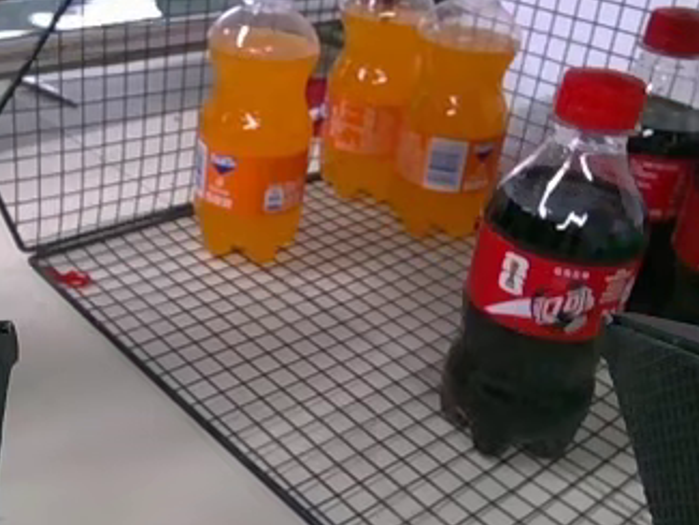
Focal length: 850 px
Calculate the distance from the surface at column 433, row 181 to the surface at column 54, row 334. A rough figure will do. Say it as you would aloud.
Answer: Twenty-three centimetres
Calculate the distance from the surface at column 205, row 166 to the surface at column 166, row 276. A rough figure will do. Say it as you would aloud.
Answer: Six centimetres
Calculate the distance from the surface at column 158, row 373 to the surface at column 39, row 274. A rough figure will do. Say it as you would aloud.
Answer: Ten centimetres
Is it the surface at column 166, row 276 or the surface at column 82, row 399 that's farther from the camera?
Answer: The surface at column 166, row 276
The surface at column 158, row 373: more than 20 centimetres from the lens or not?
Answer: Yes
